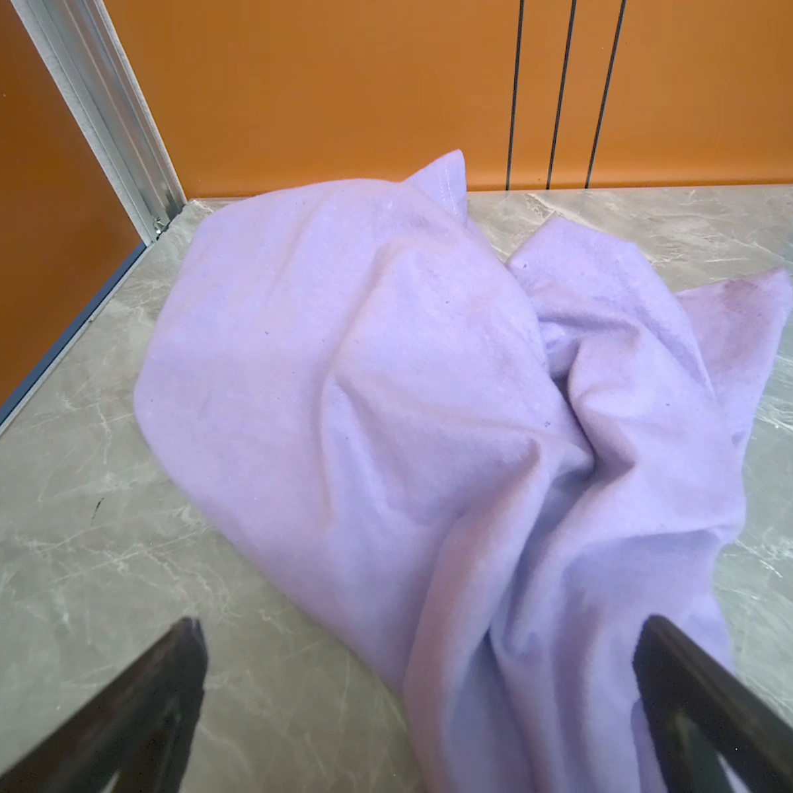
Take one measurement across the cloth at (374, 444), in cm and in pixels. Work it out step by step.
True size ≈ 25.8 cm
Edge pixels: (145, 360), (712, 570)
Size in pixels = √((712 - 145)² + (570 - 360)²) = 605 px
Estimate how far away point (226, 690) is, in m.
0.158
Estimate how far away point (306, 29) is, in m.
0.345
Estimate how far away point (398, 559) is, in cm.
16.5
